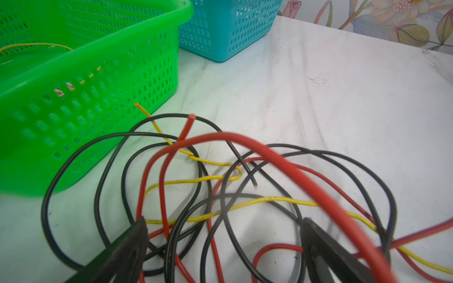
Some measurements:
> left or right of the jaws: the green basket seen at [69, 94]
Reply in plain English.
Relative to my fingers, the green basket seen at [69, 94] is on my left.
> how far forward along the approach axis is the perforated blue basket seen at [227, 25] relative to the finger tips
Reply in plain English.
Looking down the gripper's axis, the fingertips are behind the perforated blue basket seen at [227, 25] by 8.4 in.
> The perforated blue basket seen at [227, 25] — how much sideways and how much up or down to line up? Reply in plain English.
Before approaching the perforated blue basket seen at [227, 25], the arm must first move 0.2 in to the right and 4.8 in up.
> What is the remaining forward travel for the fingers to reach the green basket seen at [69, 94]? Reply in plain English.
Counting only the direction the gripper points, the green basket seen at [69, 94] is ahead of the jaw tips by 1.7 in.
> Before grasping, in my camera's picture, do I need to go up or down to point straight at the green basket seen at [69, 94]? Reply in plain English.
To line up on the green basket seen at [69, 94], the camera view shows the gripper should go up.
